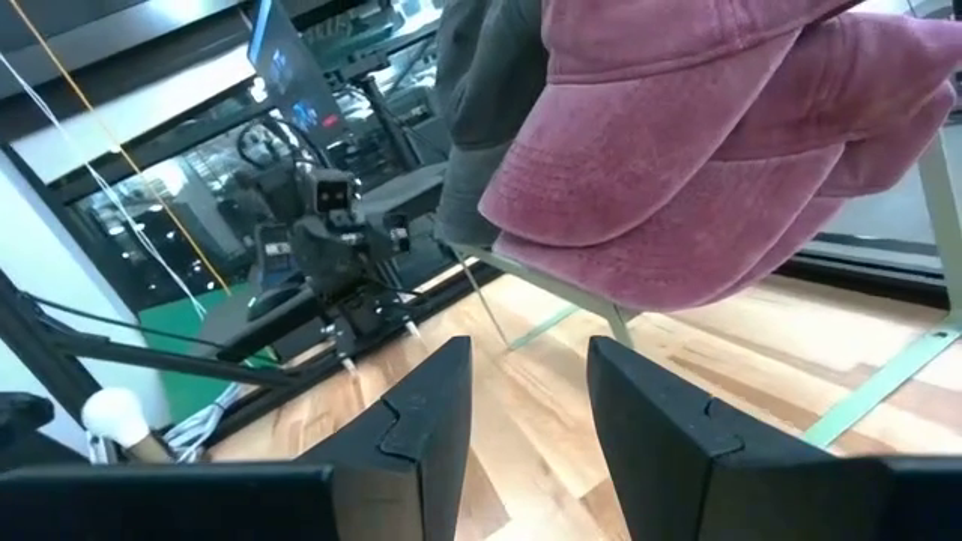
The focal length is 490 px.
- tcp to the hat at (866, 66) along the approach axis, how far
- 13 cm.
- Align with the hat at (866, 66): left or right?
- Right.
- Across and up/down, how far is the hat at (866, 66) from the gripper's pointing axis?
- Right 15 cm; up 7 cm.
